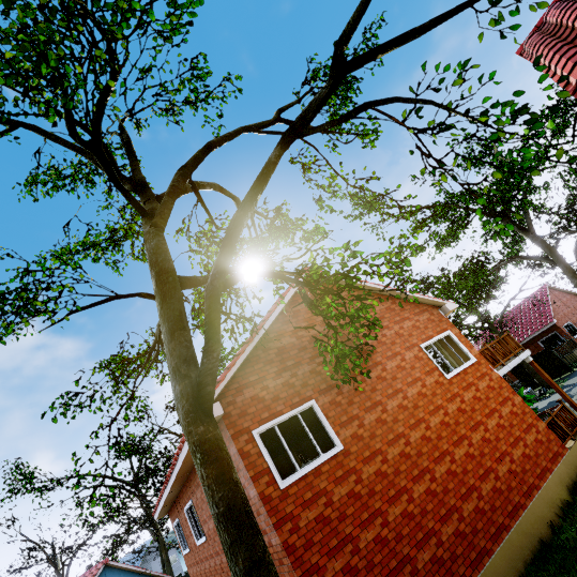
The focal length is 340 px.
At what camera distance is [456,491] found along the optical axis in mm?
9061

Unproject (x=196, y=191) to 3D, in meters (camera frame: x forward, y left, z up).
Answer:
(9.79, 2.67, 2.80)

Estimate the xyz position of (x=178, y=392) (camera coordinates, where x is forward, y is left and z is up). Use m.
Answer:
(5.53, 1.82, -1.70)

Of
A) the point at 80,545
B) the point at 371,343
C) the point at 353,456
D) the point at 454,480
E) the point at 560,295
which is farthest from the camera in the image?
the point at 560,295

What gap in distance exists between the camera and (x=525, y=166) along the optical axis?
595 centimetres

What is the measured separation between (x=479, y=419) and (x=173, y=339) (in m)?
10.0

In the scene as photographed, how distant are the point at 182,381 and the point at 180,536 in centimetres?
1467

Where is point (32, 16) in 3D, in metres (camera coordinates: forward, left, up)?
(5.70, 4.34, 4.61)

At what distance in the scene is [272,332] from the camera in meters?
10.3

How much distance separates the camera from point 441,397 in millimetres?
11028

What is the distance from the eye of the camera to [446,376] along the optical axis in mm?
11705

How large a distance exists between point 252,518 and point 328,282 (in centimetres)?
538

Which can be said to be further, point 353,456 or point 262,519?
point 353,456

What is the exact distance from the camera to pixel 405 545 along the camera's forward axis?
7.73m

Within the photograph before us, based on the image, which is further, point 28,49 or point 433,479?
point 433,479

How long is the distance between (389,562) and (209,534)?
6.67 meters

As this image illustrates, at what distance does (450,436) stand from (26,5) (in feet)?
41.3

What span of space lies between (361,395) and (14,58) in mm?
10166

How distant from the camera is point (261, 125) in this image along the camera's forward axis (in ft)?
35.2

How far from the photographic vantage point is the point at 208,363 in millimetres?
5639

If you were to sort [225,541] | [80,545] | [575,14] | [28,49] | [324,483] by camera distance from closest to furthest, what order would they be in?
[28,49] < [225,541] < [575,14] < [324,483] < [80,545]

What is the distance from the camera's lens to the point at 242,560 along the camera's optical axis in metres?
4.51

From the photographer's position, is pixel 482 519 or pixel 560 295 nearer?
pixel 482 519
